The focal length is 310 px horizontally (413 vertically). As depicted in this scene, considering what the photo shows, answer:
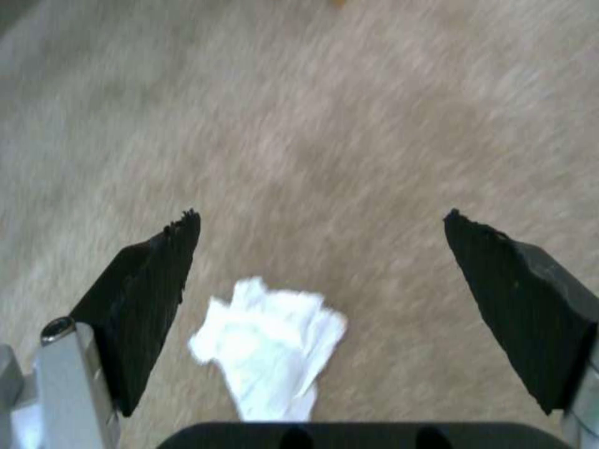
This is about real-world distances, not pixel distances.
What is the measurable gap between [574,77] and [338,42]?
233 mm

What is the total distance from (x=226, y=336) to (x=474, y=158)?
9.81 inches

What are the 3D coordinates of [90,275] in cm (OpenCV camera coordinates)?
(-20.5, 3.7, 29.7)

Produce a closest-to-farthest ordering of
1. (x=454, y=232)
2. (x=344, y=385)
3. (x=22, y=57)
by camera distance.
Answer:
(x=454, y=232) → (x=344, y=385) → (x=22, y=57)

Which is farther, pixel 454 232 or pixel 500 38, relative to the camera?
pixel 500 38

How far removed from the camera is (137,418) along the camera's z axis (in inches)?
9.69

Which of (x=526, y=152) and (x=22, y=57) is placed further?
(x=22, y=57)

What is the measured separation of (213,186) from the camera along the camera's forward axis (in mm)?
312

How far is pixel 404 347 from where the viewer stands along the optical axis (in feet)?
0.76

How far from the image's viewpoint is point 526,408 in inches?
8.15

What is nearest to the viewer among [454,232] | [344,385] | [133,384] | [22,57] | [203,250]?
[133,384]

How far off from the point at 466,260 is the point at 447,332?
0.466ft

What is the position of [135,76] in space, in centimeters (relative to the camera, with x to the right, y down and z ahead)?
(-20.3, -13.8, 37.6)

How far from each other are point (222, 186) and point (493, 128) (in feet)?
0.87

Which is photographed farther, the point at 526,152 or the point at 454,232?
the point at 526,152

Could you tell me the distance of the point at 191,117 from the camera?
13.47 inches

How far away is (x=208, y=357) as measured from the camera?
0.25 m

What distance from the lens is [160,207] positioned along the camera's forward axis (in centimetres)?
31.3

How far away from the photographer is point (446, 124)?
0.29m

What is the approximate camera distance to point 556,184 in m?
0.26

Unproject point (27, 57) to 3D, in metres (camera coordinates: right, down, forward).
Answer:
(-0.378, -0.174, 0.423)

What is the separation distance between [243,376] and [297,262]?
0.275 feet

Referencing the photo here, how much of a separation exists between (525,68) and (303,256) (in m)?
0.27
